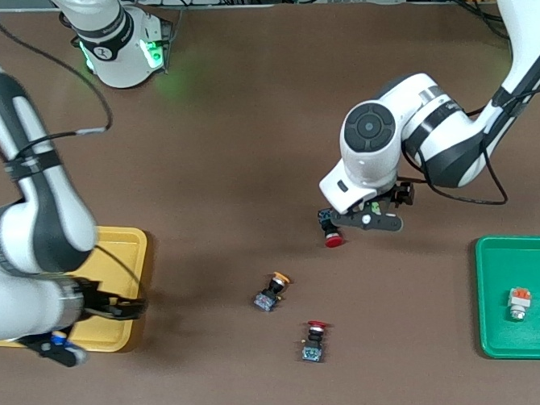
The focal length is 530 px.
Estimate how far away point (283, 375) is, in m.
1.042
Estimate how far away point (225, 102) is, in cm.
126.6
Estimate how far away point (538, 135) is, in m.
1.212
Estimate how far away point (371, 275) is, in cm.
110.4
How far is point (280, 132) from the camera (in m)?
1.232
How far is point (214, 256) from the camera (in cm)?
112.8
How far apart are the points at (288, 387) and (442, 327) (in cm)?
33.1
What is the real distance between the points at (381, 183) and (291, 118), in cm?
50.3
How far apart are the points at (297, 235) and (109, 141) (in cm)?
51.0
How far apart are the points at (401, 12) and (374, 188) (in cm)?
72.8
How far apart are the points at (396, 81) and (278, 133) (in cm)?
53.6
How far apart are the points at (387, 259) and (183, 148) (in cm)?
53.9
